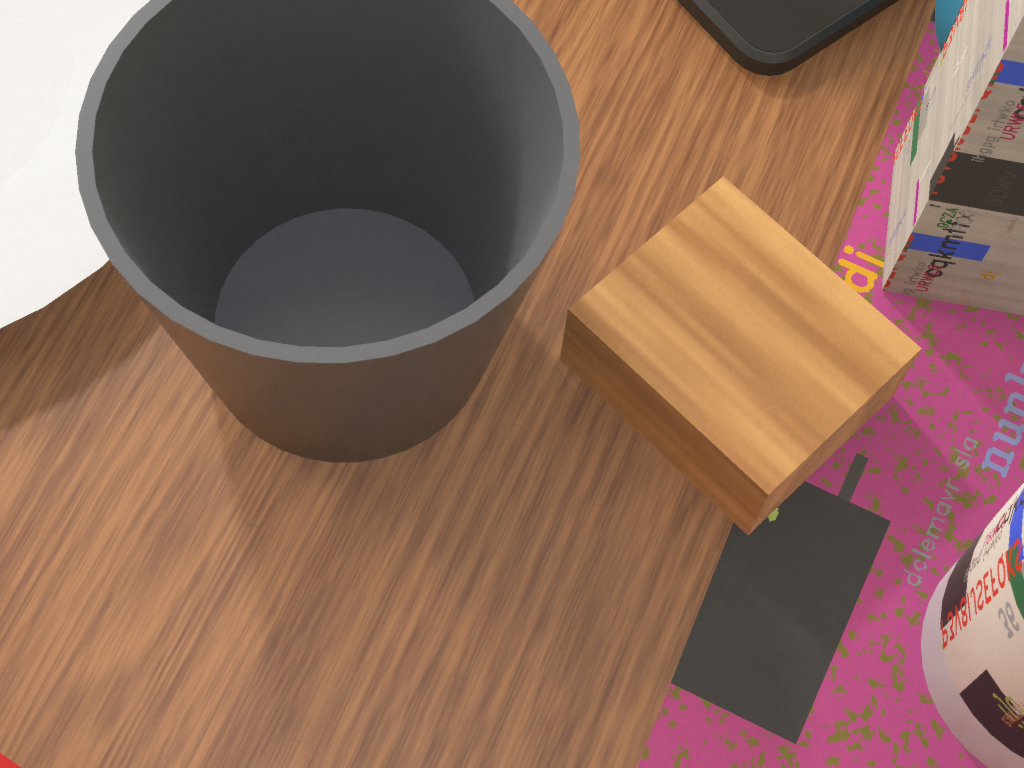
Relative to the camera, the cup at 331,201 sits at a depth of 39 cm.
As the crow flies, the cup at 331,201 to the block at 735,353 is 10 cm.
Between the spot at 840,365 and the spot at 236,170, the distance is 13 cm.
The estimated depth of the block at 735,353 from the camera is 36 cm.
The distance from the camera to the spot at 840,365 is 36 cm.
The camera's distance to the spot at 970,8 comes out to 35 cm.
The z-distance from the camera to the spot at 456,249 is 38 cm.
The spot at 367,88 lies at roughly 36 cm from the camera.
